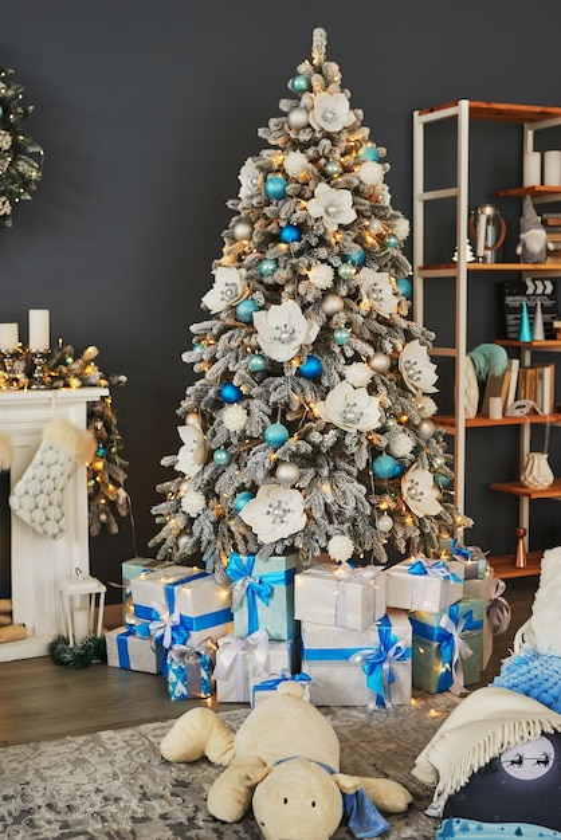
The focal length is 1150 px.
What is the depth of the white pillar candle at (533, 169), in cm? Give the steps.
Opposite edges: (532, 151), (532, 186)
Physical size ≈ 15.9 cm
Size in pixels = 186 - 151 = 35 px
Distance from the camera = focal length * physical size / size in pixels = 1150 * 15.9 / 35 = 522.4 cm
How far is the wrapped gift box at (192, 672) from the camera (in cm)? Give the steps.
Opposite edges: (184, 645), (184, 700)
Physical size ≈ 18.0 cm
Size in pixels = 700 - 645 = 55 px
Distance from the camera = focal length * physical size / size in pixels = 1150 * 18.0 / 55 = 376.4 cm
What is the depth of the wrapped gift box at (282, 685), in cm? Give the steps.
Opposite edges: (251, 693), (310, 685)
Physical size ≈ 18.3 cm
Size in pixels = sqrt((310 - 251)^2 + (693 - 685)^2) = 60 px
Distance from the camera = focal length * physical size / size in pixels = 1150 * 18.3 / 60 = 350.8 cm
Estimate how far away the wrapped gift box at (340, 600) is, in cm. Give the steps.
Opposite edges: (294, 596), (386, 596)
Physical size ≈ 29.1 cm
Size in pixels = 386 - 294 = 92 px
Distance from the camera = focal length * physical size / size in pixels = 1150 * 29.1 / 92 = 363.8 cm
